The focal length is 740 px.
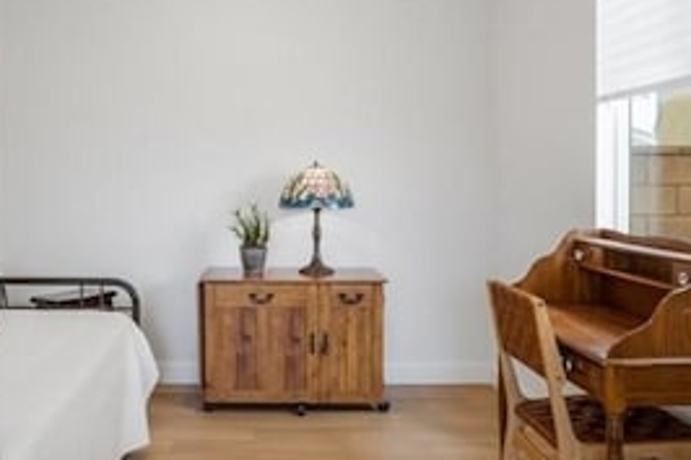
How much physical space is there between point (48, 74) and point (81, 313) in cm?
163

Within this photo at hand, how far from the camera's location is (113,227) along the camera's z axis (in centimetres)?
406

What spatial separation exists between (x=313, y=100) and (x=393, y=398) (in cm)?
168

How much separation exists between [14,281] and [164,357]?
3.31ft

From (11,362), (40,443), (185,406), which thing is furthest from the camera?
(185,406)

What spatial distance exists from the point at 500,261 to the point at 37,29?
2890mm

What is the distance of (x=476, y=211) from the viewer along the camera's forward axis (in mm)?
4307

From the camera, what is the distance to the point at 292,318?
3.70m

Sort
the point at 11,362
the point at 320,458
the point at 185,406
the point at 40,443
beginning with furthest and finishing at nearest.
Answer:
the point at 185,406 > the point at 320,458 > the point at 11,362 > the point at 40,443

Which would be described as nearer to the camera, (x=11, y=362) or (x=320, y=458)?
(x=11, y=362)

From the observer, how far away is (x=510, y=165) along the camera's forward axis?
4.05 metres

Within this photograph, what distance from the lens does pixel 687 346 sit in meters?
2.04

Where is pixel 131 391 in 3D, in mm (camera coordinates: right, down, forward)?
(-856, 629, 2867)

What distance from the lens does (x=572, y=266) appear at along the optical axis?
2.84 m

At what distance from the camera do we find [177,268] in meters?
4.12

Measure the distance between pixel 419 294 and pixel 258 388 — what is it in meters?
1.12

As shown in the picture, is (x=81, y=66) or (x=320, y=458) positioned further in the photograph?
(x=81, y=66)

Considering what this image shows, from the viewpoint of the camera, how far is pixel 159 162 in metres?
4.06

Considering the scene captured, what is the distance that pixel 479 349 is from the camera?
4356 mm

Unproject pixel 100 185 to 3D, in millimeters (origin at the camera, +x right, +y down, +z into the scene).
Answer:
(-1403, -253, 4033)

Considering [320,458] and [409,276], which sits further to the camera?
[409,276]

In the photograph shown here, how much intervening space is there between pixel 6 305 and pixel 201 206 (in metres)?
1.18

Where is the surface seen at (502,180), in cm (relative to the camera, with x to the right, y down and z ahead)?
(83, -28, 418)
